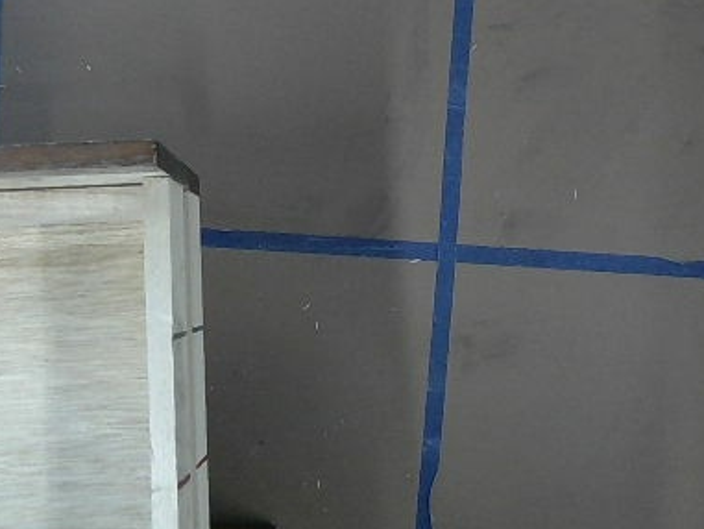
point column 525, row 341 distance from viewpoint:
46 cm
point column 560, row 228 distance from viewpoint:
46 cm
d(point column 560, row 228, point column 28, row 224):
27 cm
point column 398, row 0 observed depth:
44 cm
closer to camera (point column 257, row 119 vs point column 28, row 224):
Point column 28, row 224
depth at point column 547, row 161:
45 cm
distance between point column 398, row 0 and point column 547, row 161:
12 cm
